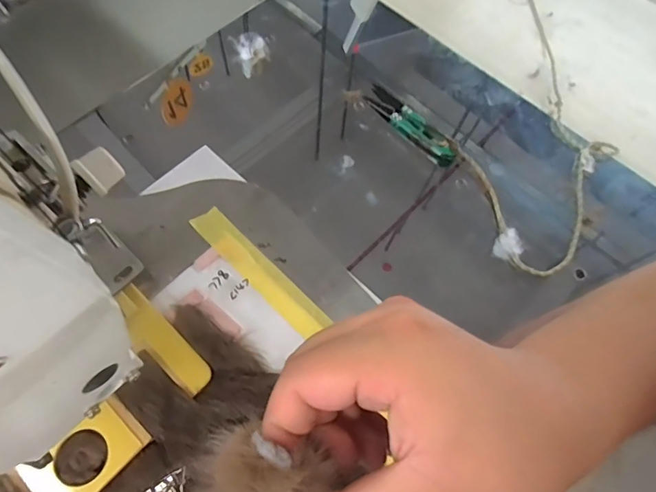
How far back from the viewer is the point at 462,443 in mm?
146

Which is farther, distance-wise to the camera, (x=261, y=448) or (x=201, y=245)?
(x=201, y=245)

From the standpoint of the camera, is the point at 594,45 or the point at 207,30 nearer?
the point at 207,30

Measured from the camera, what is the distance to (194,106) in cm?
40.2

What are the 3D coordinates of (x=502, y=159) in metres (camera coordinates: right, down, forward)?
(0.159, -0.079, 0.394)

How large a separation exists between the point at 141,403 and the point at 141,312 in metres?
0.063

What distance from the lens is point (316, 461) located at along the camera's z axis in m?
0.160

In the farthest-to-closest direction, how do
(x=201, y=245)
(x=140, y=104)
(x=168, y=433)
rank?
(x=140, y=104) → (x=201, y=245) → (x=168, y=433)

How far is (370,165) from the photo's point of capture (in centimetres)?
38.3

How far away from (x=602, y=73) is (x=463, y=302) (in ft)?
1.025

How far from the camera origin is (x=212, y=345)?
0.982ft

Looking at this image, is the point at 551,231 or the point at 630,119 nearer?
the point at 551,231

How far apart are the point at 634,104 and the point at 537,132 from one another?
0.132 metres

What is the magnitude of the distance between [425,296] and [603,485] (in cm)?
17.9

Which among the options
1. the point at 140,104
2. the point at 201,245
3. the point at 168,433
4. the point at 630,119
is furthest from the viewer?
the point at 630,119

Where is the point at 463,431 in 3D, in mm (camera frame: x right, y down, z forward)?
(46, 63, 147)

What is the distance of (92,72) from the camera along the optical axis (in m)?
0.402

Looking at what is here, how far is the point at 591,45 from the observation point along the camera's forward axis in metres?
0.479

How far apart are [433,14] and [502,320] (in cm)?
36.2

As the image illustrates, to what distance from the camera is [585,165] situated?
0.389m

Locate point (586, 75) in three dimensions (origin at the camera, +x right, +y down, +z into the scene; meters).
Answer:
(0.271, -0.179, 0.453)

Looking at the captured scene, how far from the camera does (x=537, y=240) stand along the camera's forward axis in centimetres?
36.1

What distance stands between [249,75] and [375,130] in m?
0.140
